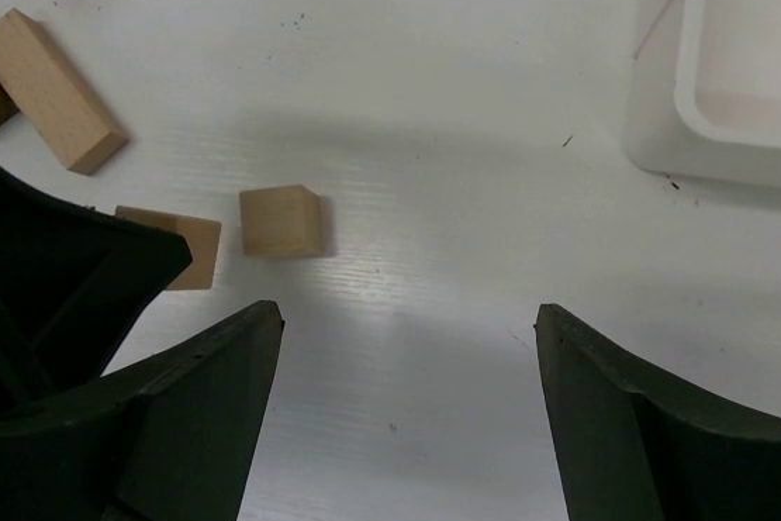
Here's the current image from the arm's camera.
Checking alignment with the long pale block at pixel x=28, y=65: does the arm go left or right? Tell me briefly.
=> left
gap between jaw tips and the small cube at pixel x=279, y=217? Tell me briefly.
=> 4.6 inches, roughly.
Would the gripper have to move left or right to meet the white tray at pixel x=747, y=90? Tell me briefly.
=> right
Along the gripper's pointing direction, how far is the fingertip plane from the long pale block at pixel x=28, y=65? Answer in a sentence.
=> I'd say 6.5 inches.
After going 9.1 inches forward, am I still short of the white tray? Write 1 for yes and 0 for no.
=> 0
